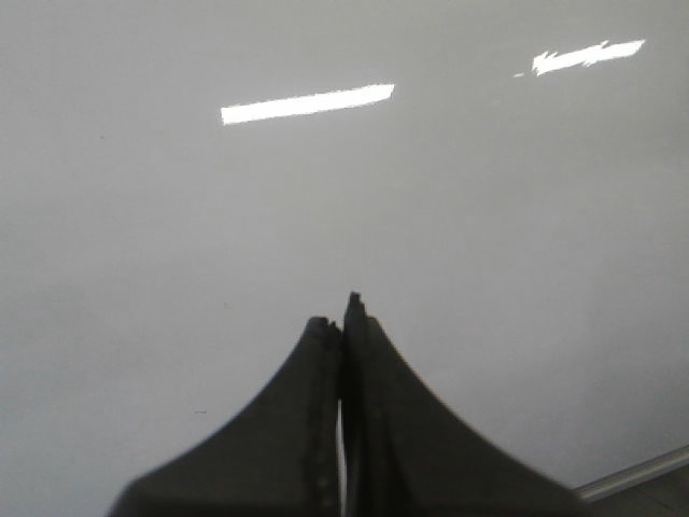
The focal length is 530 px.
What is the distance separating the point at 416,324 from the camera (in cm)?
38.2

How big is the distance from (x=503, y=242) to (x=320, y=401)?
1.079 ft

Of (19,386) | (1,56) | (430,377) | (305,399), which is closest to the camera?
(305,399)

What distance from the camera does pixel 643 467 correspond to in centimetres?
46.1

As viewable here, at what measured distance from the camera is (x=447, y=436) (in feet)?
0.237

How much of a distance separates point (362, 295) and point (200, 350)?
113mm

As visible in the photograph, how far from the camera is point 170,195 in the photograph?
324mm

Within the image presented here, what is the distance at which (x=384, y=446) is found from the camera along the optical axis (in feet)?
0.236

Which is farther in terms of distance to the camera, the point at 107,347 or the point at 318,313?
the point at 318,313

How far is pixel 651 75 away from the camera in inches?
16.04

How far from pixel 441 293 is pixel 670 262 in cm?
20.5

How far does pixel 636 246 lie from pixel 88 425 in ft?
1.373

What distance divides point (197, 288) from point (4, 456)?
15.1 cm

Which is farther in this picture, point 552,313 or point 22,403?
point 552,313

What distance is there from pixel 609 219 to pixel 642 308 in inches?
3.31

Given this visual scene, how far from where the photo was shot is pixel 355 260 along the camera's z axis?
1.188 ft

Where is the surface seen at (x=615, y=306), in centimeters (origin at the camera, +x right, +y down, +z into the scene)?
(21.7, 5.8, 42.9)

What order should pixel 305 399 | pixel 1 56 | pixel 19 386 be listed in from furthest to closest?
pixel 19 386
pixel 1 56
pixel 305 399

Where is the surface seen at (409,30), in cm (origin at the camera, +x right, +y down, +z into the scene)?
(4.2, -13.4, 35.0)

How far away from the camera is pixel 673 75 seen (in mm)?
413

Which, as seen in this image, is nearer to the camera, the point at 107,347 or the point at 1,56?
the point at 1,56

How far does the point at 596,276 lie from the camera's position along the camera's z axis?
41.9cm

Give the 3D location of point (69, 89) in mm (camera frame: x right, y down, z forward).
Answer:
(-156, -82, 301)
